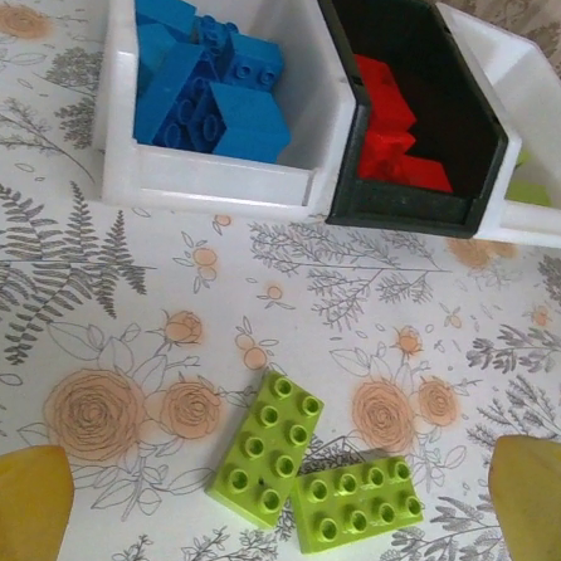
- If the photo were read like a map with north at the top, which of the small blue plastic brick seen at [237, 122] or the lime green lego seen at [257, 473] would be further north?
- the small blue plastic brick
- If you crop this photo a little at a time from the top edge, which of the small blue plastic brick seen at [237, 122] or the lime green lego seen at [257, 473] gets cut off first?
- the small blue plastic brick
